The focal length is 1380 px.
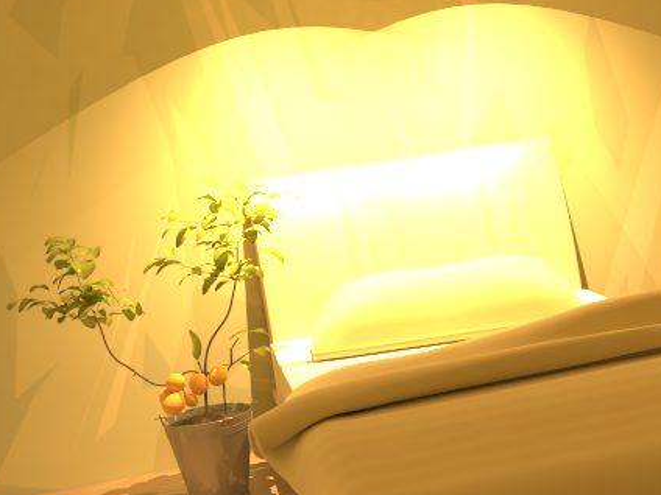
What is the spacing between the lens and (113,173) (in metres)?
4.49

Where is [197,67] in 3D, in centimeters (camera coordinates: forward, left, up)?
(449, 42, 58)

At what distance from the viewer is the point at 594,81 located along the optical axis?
465 centimetres

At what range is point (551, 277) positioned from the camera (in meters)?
4.08

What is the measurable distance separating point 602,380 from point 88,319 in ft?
5.62

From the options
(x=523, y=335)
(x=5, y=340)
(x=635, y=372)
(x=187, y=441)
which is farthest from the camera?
(x=5, y=340)

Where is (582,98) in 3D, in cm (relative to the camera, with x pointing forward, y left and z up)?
(465, -86, 51)

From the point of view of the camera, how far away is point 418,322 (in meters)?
3.92

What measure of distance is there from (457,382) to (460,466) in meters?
0.59

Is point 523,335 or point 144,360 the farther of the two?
point 144,360

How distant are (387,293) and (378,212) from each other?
1.71ft

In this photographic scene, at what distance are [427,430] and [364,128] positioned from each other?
1.96 meters

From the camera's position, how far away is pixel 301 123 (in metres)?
4.55

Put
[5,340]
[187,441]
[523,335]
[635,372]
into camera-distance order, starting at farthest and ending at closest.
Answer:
[5,340] → [187,441] → [523,335] → [635,372]

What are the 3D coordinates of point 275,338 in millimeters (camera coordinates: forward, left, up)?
(4385, 169, -285)

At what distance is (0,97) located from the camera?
4.43 meters

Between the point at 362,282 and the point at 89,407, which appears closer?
the point at 362,282

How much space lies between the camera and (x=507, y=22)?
15.1 feet

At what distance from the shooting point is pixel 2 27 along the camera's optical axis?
442 cm

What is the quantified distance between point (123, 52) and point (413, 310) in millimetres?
1308

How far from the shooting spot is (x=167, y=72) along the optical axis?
4487 millimetres

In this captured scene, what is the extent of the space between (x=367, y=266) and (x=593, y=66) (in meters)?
1.06

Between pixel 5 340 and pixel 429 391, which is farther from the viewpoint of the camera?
pixel 5 340
